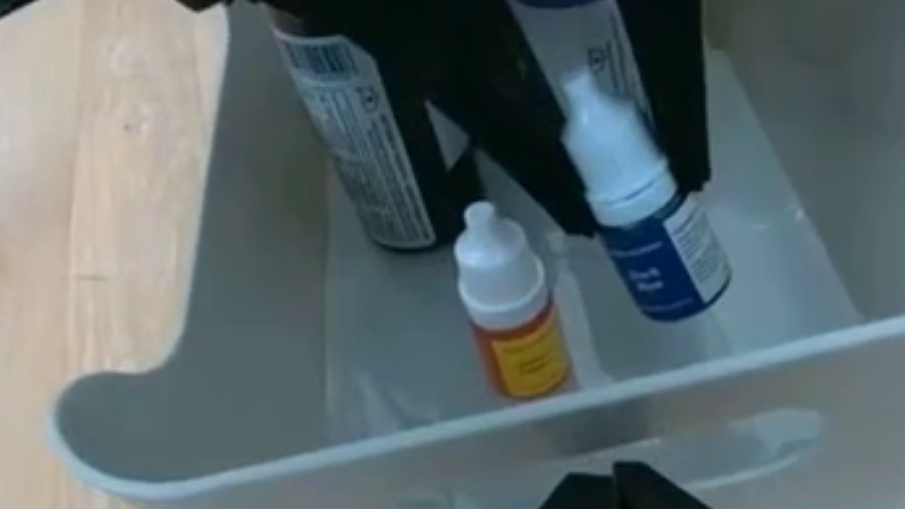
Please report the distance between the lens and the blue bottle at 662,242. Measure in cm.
14.5 centimetres or so.

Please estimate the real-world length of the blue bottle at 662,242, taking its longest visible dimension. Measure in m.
About 0.046 metres, I think.

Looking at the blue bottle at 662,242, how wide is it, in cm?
Somewhere near 1.4 centimetres.

